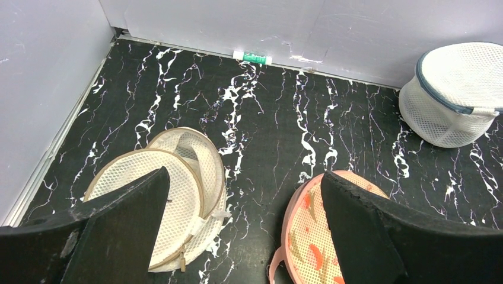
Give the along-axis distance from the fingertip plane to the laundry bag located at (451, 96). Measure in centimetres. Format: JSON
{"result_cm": 22.5}
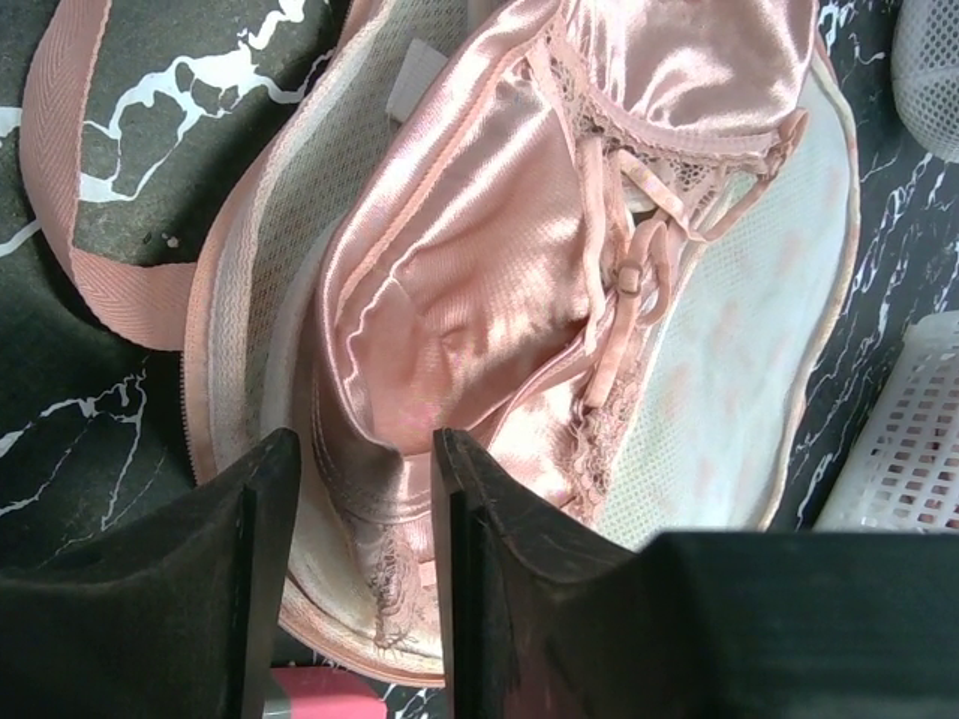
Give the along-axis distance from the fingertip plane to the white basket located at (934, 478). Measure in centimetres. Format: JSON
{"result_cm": 11.0}
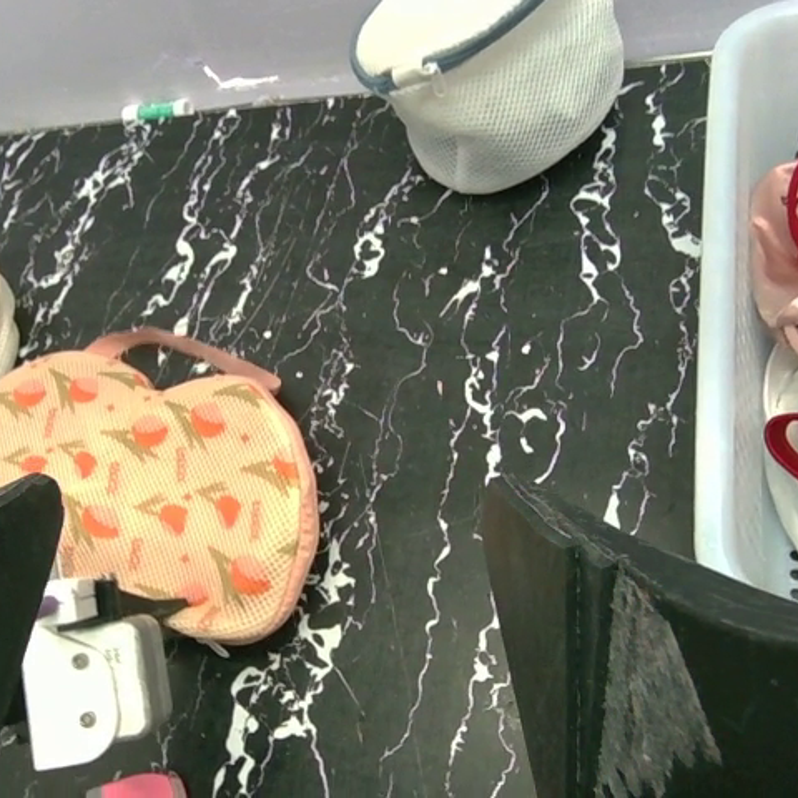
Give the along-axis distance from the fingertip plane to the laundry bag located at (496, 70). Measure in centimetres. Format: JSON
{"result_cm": 35.6}
